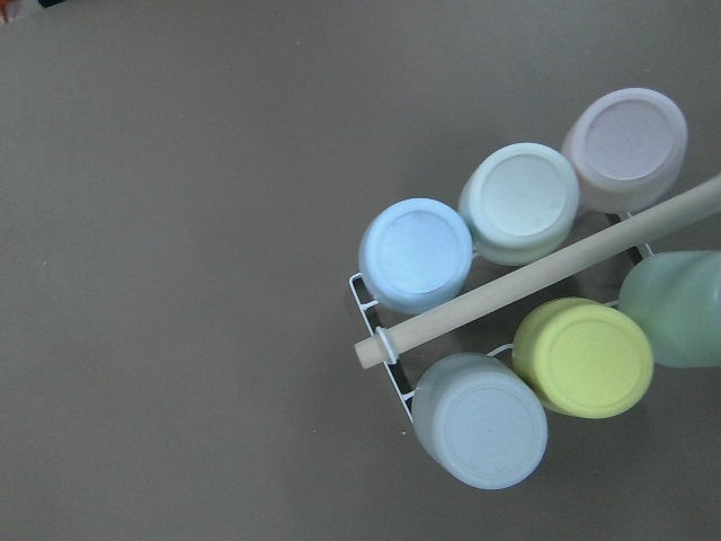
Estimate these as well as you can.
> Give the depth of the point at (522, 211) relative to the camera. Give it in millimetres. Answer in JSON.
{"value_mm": 280}
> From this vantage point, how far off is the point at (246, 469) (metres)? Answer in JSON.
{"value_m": 0.414}
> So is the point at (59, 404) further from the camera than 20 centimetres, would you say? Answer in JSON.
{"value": true}
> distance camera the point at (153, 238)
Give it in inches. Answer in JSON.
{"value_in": 17.7}
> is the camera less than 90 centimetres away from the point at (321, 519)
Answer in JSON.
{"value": true}
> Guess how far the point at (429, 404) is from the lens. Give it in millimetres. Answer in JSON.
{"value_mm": 283}
